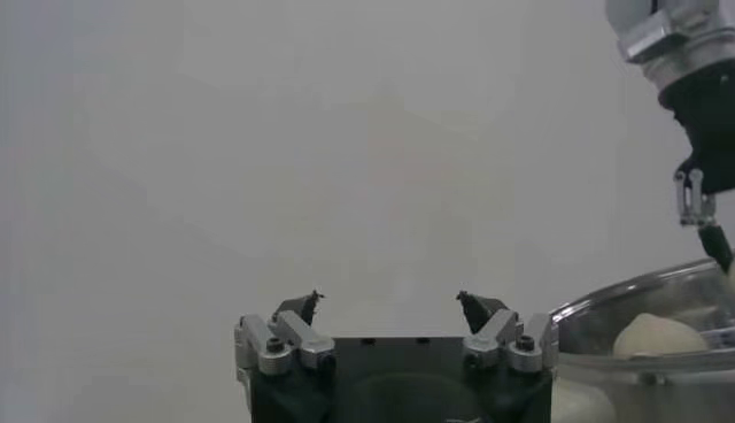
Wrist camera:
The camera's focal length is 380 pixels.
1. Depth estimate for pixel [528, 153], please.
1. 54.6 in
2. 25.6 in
2
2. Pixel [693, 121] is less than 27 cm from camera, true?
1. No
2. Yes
1
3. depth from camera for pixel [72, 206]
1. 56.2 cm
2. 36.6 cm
1
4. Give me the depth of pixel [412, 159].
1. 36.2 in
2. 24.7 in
2
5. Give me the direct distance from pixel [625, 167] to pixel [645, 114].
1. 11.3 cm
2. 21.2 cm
1
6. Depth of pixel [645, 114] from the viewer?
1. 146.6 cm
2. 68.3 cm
2
